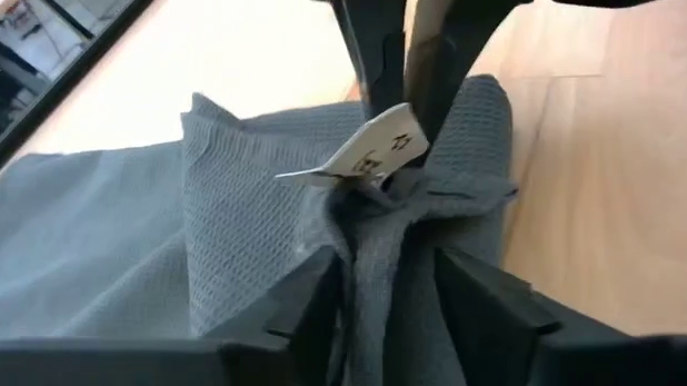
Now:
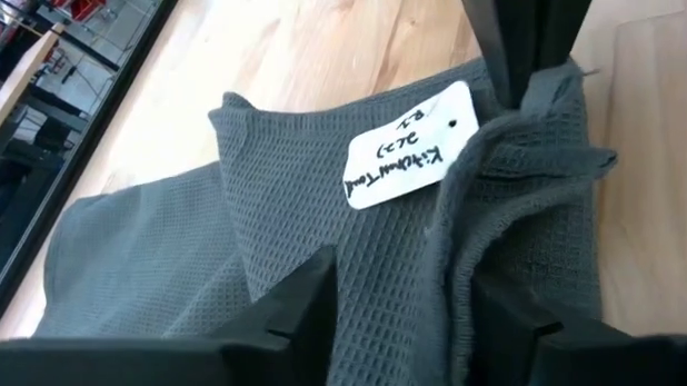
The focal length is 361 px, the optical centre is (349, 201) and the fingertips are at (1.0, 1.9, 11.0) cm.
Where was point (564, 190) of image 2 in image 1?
[475, 207]
